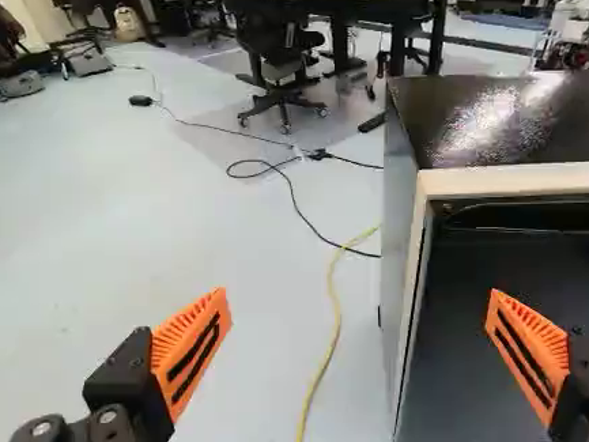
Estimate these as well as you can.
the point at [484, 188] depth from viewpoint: 31.3 centimetres.
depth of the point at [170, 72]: 382.1 centimetres.
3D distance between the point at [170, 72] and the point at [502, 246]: 414.3 centimetres.
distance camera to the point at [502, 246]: 31.0 centimetres.
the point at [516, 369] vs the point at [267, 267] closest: The point at [516, 369].
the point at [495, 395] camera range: 53.9 centimetres.
